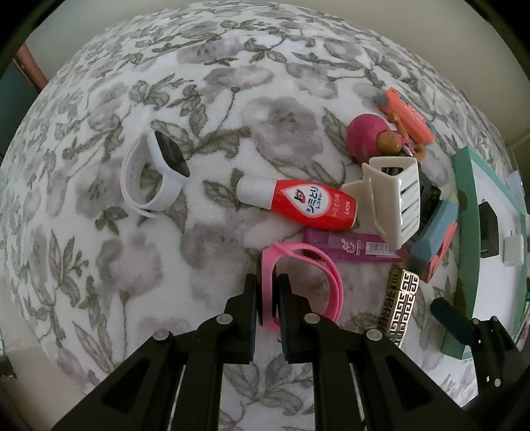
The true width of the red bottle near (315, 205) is 1 inch.
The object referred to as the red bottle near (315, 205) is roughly 3 inches long.
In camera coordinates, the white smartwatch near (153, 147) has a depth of 4 inches.
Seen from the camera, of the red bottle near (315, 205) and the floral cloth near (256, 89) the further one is the floral cloth.
